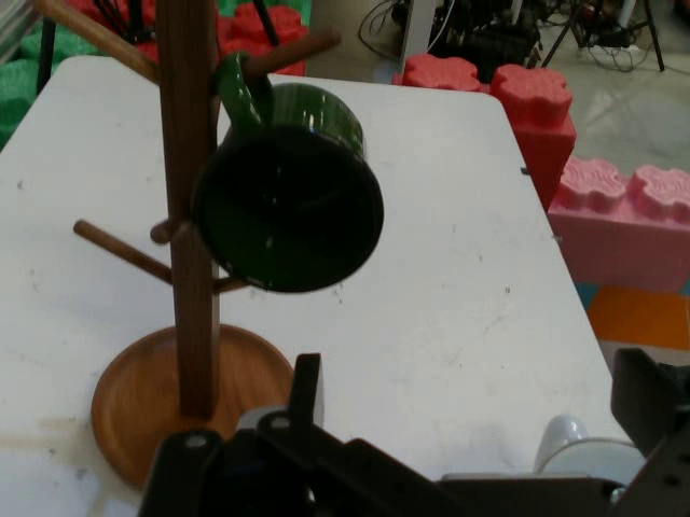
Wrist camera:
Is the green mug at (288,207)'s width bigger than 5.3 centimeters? yes
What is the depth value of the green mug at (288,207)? 15.1 inches, roughly.
